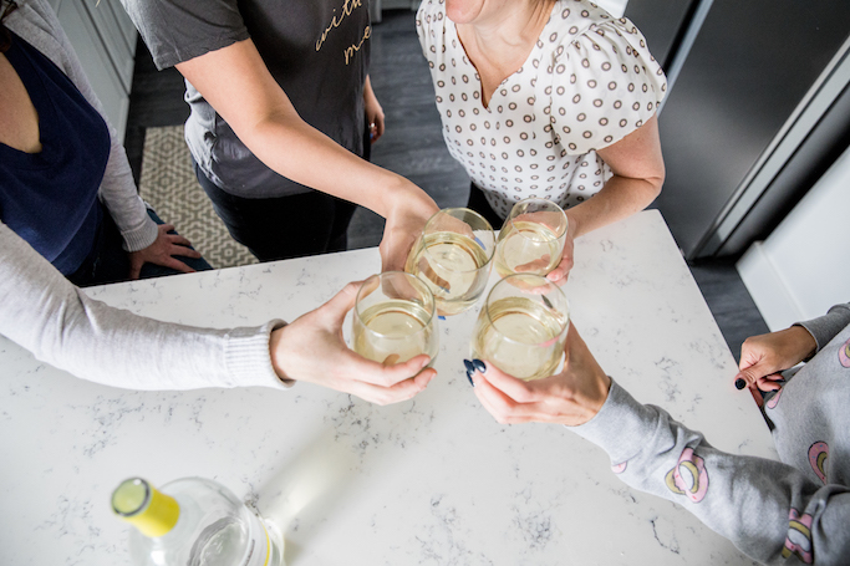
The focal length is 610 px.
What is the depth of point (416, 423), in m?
0.64
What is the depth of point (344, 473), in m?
0.61
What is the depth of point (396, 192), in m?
0.67
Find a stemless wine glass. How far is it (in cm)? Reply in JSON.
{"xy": [453, 258], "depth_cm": 60.7}
